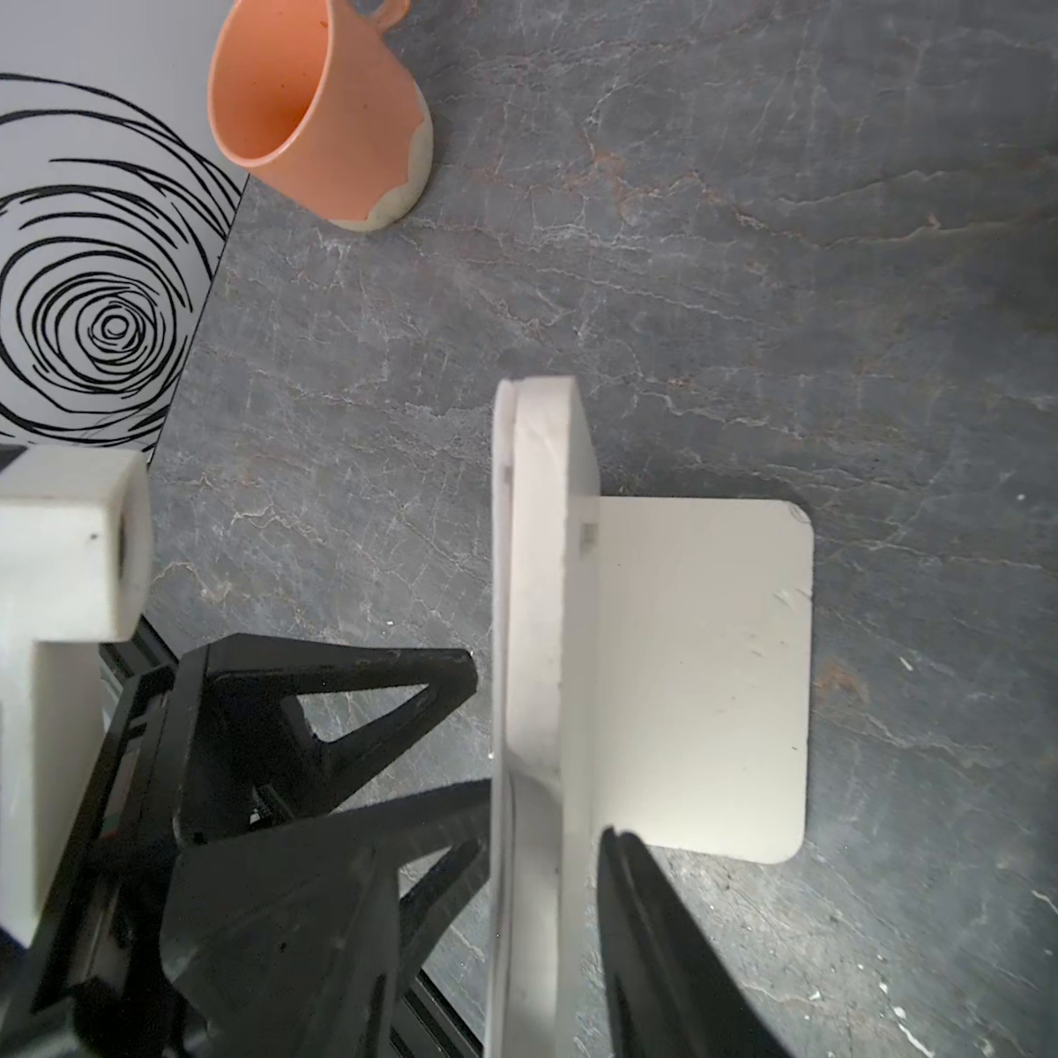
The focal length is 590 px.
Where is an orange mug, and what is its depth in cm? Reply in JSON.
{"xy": [316, 104], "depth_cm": 27.3}
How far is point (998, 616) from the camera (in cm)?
22.5
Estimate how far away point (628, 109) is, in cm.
29.7
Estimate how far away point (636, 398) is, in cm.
29.3
